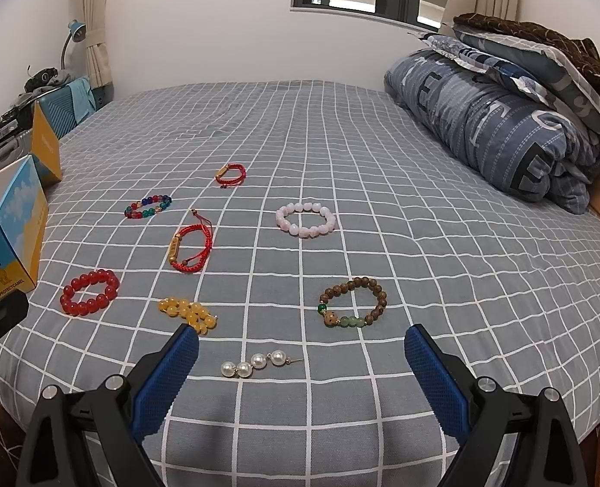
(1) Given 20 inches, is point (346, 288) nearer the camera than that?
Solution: yes
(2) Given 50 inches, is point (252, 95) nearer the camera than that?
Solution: yes
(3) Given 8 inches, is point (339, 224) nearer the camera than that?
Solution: no
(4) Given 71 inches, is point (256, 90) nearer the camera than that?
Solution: yes
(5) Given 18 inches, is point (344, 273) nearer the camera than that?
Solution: yes
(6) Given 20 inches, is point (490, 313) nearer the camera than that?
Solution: yes
